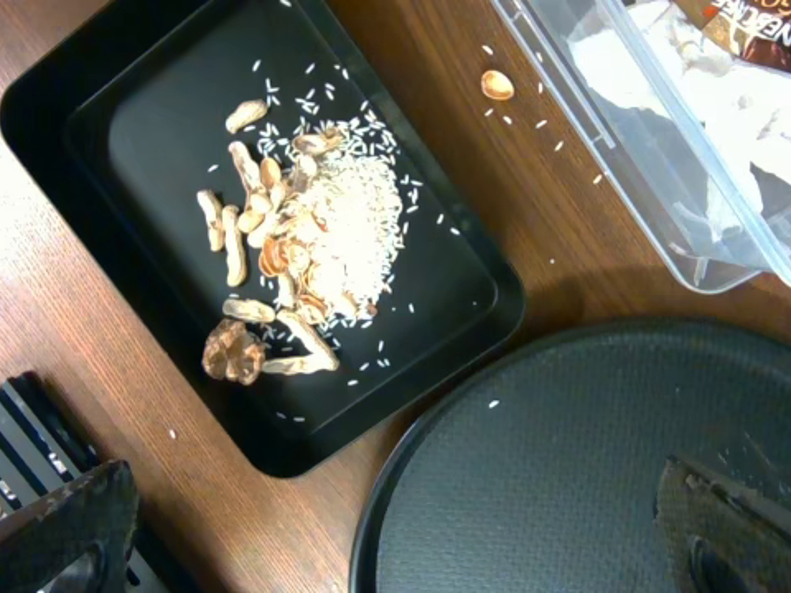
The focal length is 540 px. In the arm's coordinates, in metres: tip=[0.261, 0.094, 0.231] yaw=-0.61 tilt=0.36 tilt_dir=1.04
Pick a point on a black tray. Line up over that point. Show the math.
Black tray: pixel (116, 107)
Spot straight below the gripper: (412, 313)
Gap right in the image ~ -0.183 m
Gap up in the image ~ 0.124 m
Image right, in the arm's axes = (cos(yaw), sin(yaw)) = (cos(-0.61), sin(-0.61)) = (0.820, -0.573)
Image up, in the arm's axes = (-sin(yaw), cos(yaw)) = (0.573, 0.820)
Move = gap right * image right + gap up * image up = -0.183 * (0.820, -0.573) + 0.124 * (0.573, 0.820) = (-0.079, 0.207) m
Target = tip + move = (0.261, 0.094) + (-0.079, 0.207) = (0.182, 0.301) m
Distance to move = sqrt((-0.079)**2 + 0.207**2) = 0.222 m
Lined up already (within 0.02 m)? 0.222 >= 0.02, so no
